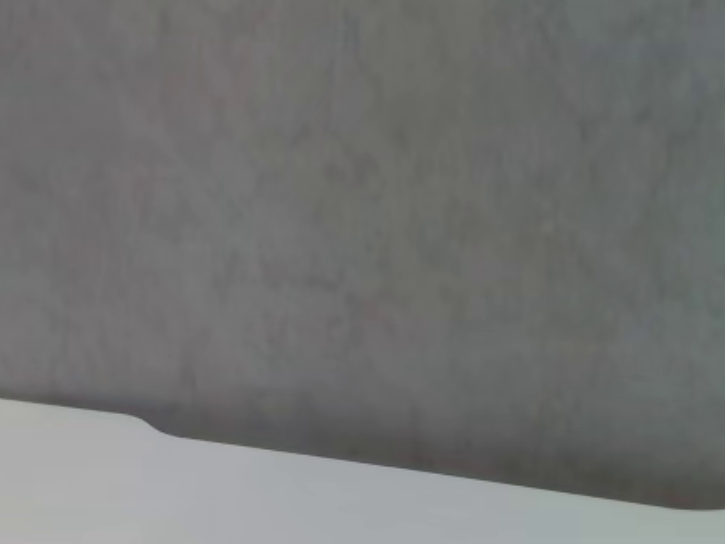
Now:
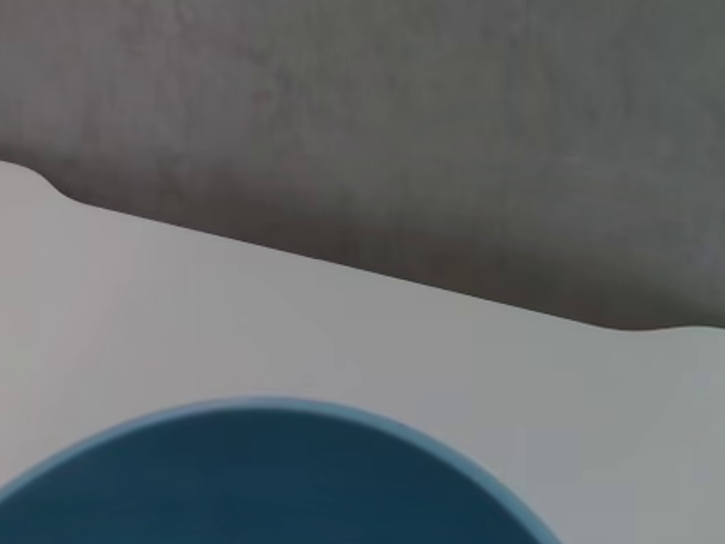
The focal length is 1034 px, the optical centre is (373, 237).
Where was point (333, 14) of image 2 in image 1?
[390, 238]
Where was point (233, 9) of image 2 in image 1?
[307, 246]
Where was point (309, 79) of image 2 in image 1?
[374, 300]
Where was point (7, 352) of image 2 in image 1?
[98, 541]
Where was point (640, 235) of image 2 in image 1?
[696, 419]
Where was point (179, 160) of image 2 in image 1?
[264, 394]
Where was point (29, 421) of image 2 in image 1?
out of view
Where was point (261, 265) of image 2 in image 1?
[336, 473]
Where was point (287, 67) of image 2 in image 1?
[354, 292]
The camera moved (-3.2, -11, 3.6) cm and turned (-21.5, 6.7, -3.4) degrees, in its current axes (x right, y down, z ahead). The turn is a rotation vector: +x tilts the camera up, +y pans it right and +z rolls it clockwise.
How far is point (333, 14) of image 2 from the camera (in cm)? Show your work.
Match in image 1: (390, 238)
Lens distortion: small
Without the rotation = (390, 238) rotated by (21.5, -6.7, 3.4) degrees = (276, -173)
Disparity in y = -173 - 14 = -187 px
Pixels from centre = -173 - 237 = -410 px
Depth = (focal length · move down - pixels from centre · move ahead) / disparity = (1034 · (-11) - (-410) · 3.6) / (-187) = (-11374 - (-1476)) / (-187) = -9898 / (-187) = 52.9 cm
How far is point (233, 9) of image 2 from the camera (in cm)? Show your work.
Match in image 1: (307, 246)
Lens distortion: small
Without the rotation = (307, 246) rotated by (21.5, -6.7, 3.4) degrees = (185, -172)
Disparity in y = -172 - 9 = -181 px
Pixels from centre = -172 - 237 = -409 px
Depth = (focal length · move down - pixels from centre · move ahead) / disparity = (1034 · (-11) - (-409) · 3.6) / (-181) = (-11374 - (-1472.4)) / (-181) = -9901.6 / (-181) = 54.7 cm
